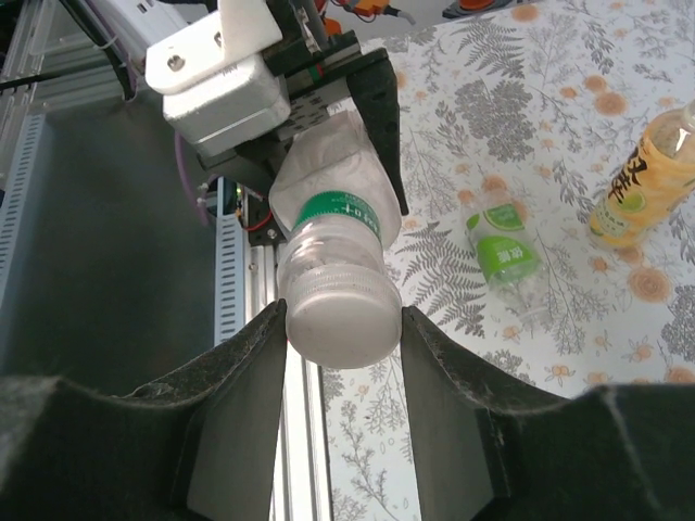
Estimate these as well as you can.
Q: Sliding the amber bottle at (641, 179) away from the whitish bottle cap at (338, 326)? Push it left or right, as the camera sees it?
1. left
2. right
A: 2. right
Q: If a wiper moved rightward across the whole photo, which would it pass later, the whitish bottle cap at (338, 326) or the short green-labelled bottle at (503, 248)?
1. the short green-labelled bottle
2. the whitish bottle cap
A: 1. the short green-labelled bottle
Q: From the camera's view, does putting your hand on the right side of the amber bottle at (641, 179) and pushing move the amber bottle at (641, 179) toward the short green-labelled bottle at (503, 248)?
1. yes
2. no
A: 1. yes
